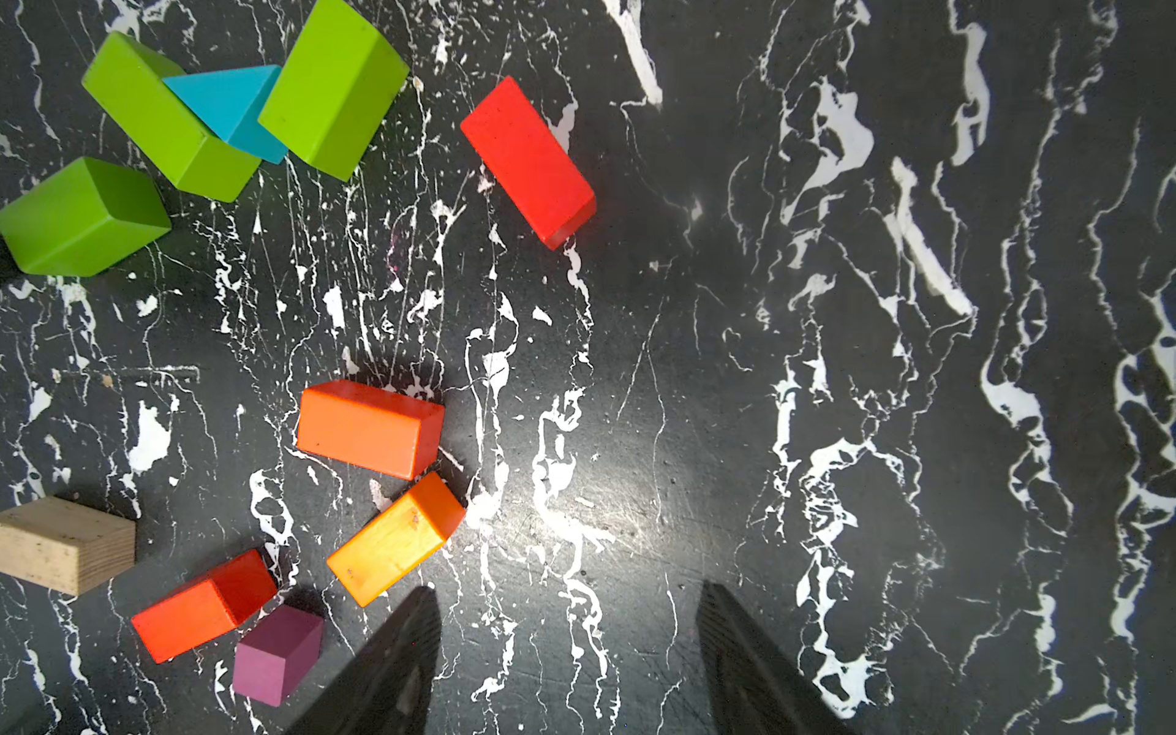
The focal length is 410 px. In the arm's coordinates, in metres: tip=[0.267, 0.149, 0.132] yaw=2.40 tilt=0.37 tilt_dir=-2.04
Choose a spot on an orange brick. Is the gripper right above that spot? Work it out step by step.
Orange brick: at (418, 524)
Going straight down, the gripper lands at: (601, 447)
Gap right in the image ≈ -0.086 m
Gap up in the image ≈ -0.030 m
Image right, in the arm's axes = (cos(yaw), sin(yaw)) = (cos(2.40), sin(2.40)) = (-0.737, 0.675)
Image up, in the arm's axes = (-sin(yaw), cos(yaw)) = (-0.675, -0.737)
Move = gap right · image right + gap up · image up = -0.086 · (-0.737, 0.675) + (-0.030) · (-0.675, -0.737) = (0.084, -0.036) m
Goal = tip + move = (0.267, 0.149) + (0.084, -0.036) = (0.351, 0.113) m
Length of the move = √(0.084² + (-0.036)²) = 0.091 m
Lined up (within 0.02 m)? 0.091 ≥ 0.02, so no
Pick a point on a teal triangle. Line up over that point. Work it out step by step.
Teal triangle: at (226, 95)
Going straight down, the gripper lands at: (601, 447)
Gap right in the image ≈ -0.165 m
Gap up in the image ≈ 0.154 m
Image right, in the arm's axes = (cos(yaw), sin(yaw)) = (cos(2.40), sin(2.40)) = (-0.737, 0.675)
Image up, in the arm's axes = (-sin(yaw), cos(yaw)) = (-0.675, -0.737)
Move = gap right · image right + gap up · image up = -0.165 · (-0.737, 0.675) + 0.154 · (-0.675, -0.737) = (0.018, -0.225) m
Goal = tip + move = (0.267, 0.149) + (0.018, -0.225) = (0.285, -0.076) m
Length of the move = √(0.018² + (-0.225)²) = 0.226 m
Lined up before moving (within 0.02 m)? 0.226 ≥ 0.02, so no
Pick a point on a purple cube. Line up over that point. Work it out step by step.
Purple cube: at (279, 647)
Going straight down, the gripper lands at: (601, 447)
Gap right in the image ≈ -0.172 m
Gap up in the image ≈ -0.104 m
Image right, in the arm's axes = (cos(yaw), sin(yaw)) = (cos(2.40), sin(2.40)) = (-0.737, 0.675)
Image up, in the arm's axes = (-sin(yaw), cos(yaw)) = (-0.675, -0.737)
Move = gap right · image right + gap up · image up = -0.172 · (-0.737, 0.675) + (-0.104) · (-0.675, -0.737) = (0.197, -0.039) m
Goal = tip + move = (0.267, 0.149) + (0.197, -0.039) = (0.464, 0.110) m
Length of the move = √(0.197² + (-0.039)²) = 0.201 m
Lined up before moving (within 0.02 m)? 0.201 ≥ 0.02, so no
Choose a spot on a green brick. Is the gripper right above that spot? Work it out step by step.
Green brick: at (202, 164)
Going straight down, the gripper lands at: (601, 447)
Gap right in the image ≈ -0.185 m
Gap up in the image ≈ 0.128 m
Image right, in the arm's axes = (cos(yaw), sin(yaw)) = (cos(2.40), sin(2.40)) = (-0.737, 0.675)
Image up, in the arm's axes = (-sin(yaw), cos(yaw)) = (-0.675, -0.737)
Move = gap right · image right + gap up · image up = -0.185 · (-0.737, 0.675) + 0.128 · (-0.675, -0.737) = (0.050, -0.219) m
Goal = tip + move = (0.267, 0.149) + (0.050, -0.219) = (0.317, -0.070) m
Length of the move = √(0.050² + (-0.219)²) = 0.225 m
Lined up (within 0.02 m)? 0.225 ≥ 0.02, so no
